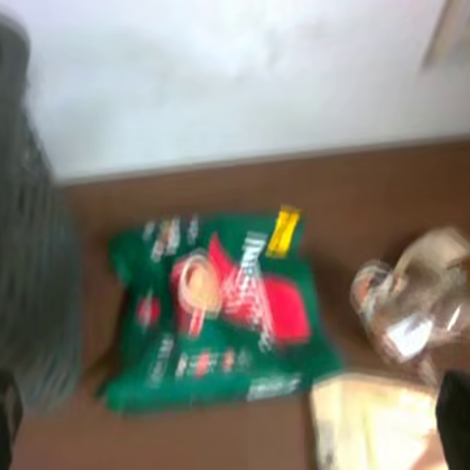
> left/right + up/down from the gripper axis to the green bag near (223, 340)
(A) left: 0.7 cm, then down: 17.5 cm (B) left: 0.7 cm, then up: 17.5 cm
(A)
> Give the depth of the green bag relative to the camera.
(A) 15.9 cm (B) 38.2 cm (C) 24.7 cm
(B)
